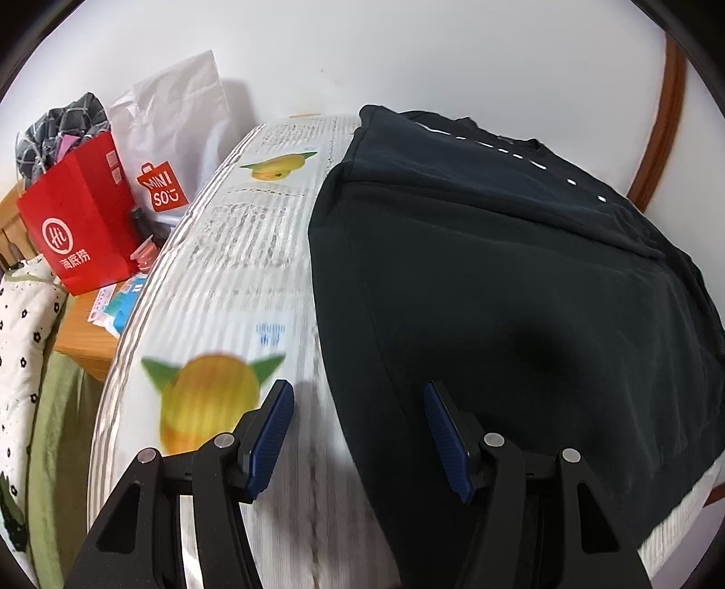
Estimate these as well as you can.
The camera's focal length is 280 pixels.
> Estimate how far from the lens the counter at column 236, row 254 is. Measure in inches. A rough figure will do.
7 inches
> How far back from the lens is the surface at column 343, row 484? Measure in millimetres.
97 millimetres
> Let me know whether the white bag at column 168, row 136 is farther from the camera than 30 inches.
no
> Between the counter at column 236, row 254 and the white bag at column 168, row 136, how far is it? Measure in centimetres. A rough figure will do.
32 centimetres
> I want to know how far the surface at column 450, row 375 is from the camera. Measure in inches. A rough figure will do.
5 inches
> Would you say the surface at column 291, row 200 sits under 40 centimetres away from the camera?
yes
